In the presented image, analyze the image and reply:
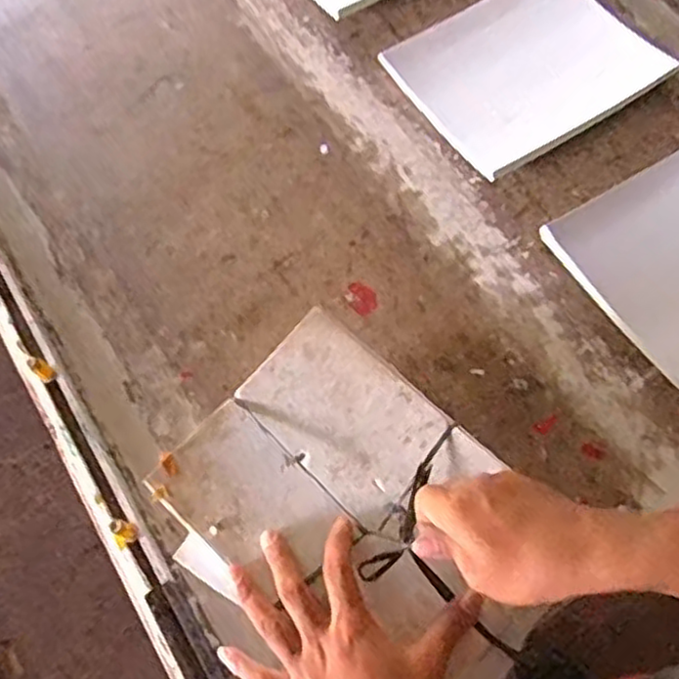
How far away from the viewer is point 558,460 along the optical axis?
2.199 feet

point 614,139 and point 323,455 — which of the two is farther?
point 614,139

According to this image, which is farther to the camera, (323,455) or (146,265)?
(146,265)

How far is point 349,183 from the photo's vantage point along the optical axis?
0.836 meters

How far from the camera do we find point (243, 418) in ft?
1.915

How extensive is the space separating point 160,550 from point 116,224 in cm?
37.6

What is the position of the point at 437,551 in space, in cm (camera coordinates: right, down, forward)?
(6.7, 14.6, 48.9)

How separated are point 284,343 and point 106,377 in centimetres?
24.7

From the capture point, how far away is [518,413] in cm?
69.5

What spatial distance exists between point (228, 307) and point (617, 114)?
19.39 inches

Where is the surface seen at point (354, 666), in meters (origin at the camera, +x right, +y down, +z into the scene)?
(0.010, 0.213, 0.462)

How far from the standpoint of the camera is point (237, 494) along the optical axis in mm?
555

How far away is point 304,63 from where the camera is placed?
908 millimetres

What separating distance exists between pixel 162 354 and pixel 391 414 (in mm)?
296

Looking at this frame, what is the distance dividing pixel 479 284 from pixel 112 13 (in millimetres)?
606

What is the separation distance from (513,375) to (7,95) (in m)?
0.708

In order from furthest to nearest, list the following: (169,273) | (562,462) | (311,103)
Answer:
(311,103) → (169,273) → (562,462)

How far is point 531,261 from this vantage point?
0.774 metres

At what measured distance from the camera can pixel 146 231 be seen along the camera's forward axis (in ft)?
2.693

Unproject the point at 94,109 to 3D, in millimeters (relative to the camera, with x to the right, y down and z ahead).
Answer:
(-299, -279, 894)

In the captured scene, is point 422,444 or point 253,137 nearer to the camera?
point 422,444

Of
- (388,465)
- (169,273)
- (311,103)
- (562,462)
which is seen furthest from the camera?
(311,103)

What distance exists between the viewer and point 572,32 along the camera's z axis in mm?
891
